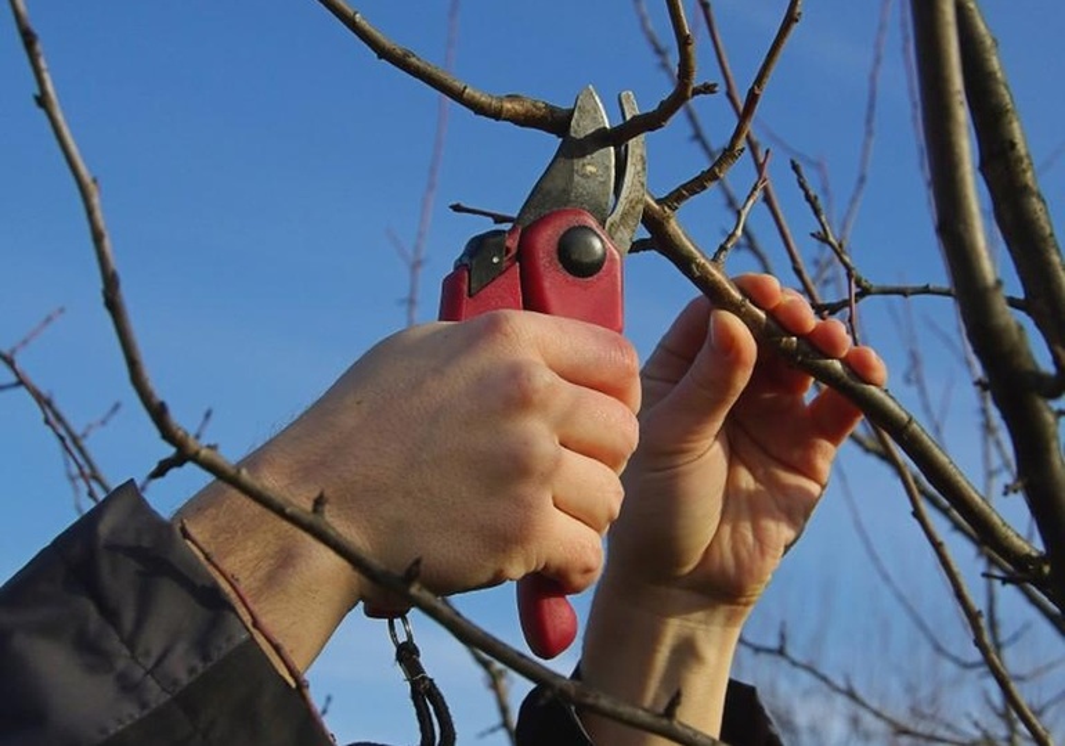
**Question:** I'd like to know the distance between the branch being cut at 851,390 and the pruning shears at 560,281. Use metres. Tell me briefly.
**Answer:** roughly 0.114 m

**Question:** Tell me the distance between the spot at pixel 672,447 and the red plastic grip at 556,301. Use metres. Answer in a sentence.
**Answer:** My estimate is 0.114 m.

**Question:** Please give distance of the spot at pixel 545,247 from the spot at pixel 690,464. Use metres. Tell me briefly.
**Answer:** Looks like 0.135 m.

